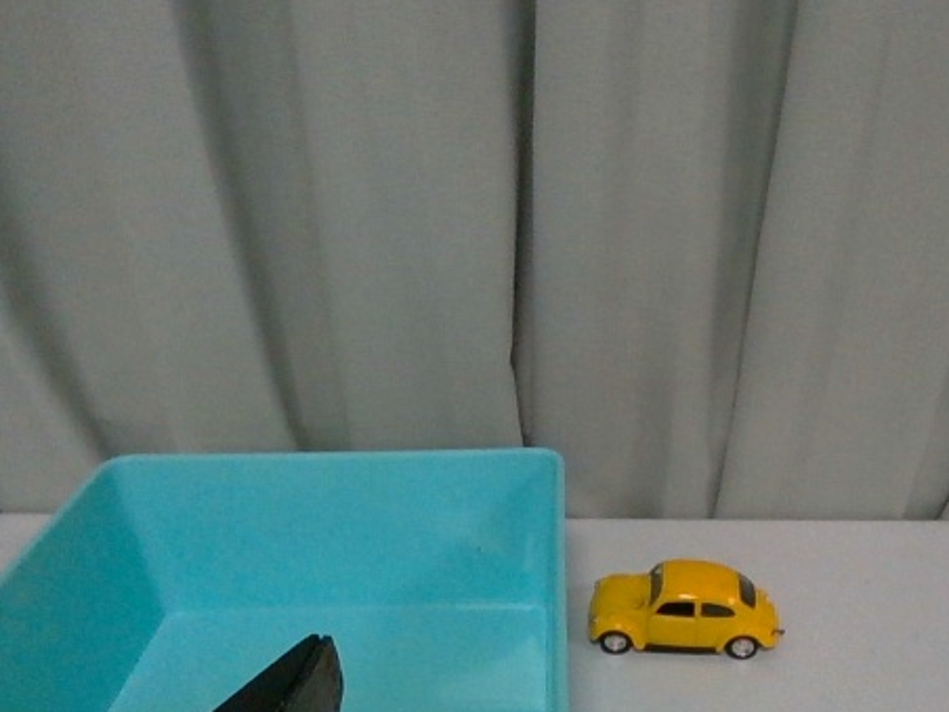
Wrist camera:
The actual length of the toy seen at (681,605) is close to 10 centimetres.
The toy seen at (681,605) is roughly 5 centimetres across.
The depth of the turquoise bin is 47 centimetres.
